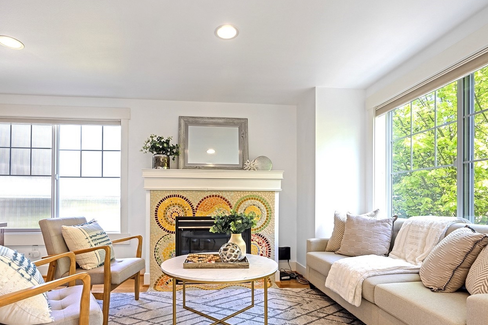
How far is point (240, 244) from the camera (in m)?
2.457
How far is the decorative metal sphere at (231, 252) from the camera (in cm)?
230.7
